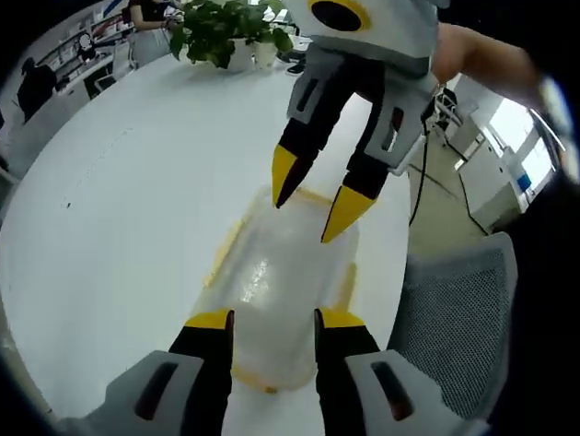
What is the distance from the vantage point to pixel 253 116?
1.159 ft

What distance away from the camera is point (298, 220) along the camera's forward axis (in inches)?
10.11

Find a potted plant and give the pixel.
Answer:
(229,32)

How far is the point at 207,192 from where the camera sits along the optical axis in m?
0.254

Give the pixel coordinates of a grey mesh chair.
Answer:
(455, 309)

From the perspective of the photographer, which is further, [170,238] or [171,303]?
[170,238]

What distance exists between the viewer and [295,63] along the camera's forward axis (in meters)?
0.579

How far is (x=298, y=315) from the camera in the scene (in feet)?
0.653

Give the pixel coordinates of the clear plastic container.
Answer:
(280,272)

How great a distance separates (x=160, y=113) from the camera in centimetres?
33.2

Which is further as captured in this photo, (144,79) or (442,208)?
(442,208)

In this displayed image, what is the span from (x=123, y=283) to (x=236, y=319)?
0.157 m

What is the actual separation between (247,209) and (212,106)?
0.931 ft

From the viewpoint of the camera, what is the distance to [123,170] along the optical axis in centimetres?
24.7

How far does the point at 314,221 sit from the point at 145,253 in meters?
0.229

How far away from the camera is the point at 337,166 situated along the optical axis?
319 millimetres

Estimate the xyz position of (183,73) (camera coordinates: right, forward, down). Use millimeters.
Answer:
(-360, 457, -499)

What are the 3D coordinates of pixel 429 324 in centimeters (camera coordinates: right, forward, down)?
(19.6, 19.0, 14.7)

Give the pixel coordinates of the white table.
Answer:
(114, 198)

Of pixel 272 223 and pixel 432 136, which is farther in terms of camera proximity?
pixel 432 136

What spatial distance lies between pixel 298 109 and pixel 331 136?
0.255m
